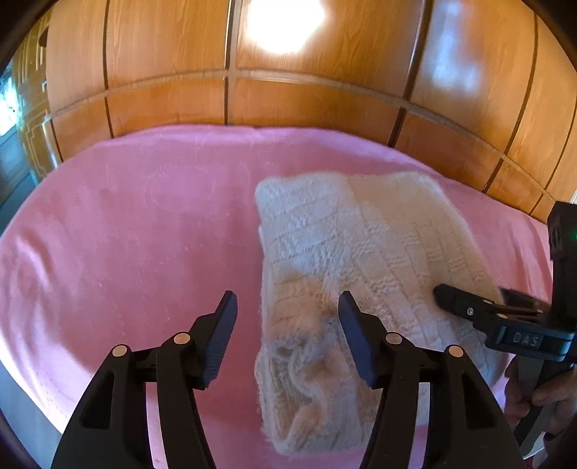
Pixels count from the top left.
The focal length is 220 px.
Prompt: camera to the cream knitted garment near (364, 253) distance pls
No need to be exact. Tell me briefly.
Response: Around 16 cm.

Prompt: I'm trying to figure out if the pink blanket near (144, 231) or the surface at (176, 181) is closer to the camera. Which? Tell me briefly.
Response: It's the pink blanket near (144, 231).

Prompt: What's the camera depth reading for the surface at (173, 249)? No need to be exact. Tell me briefly.
Response: About 20 cm from the camera.

Prompt: For this image, determine the depth of the surface at (271, 157). No need to be exact. Tell me briefly.
Response: Maybe 34 cm.

Prompt: depth from camera for the surface at (114, 131)
No need to be exact. Tell me briefly.
Response: The camera is 41 cm from the surface at (114, 131).

Prompt: What is the distance between the camera and the surface at (136, 225)? No need to be exact. Tell me briefly.
Response: Roughly 22 cm from the viewpoint.

Prompt: Say the depth of the surface at (346, 103). No need to be exact. Tell me briefly.
Response: Roughly 40 cm.

Prompt: Find the real distance, not the image one, between the cream knitted garment near (364, 253) and the pink blanket near (144, 231). No need to be exact. Tell me briefly.
Response: I get 23 cm.

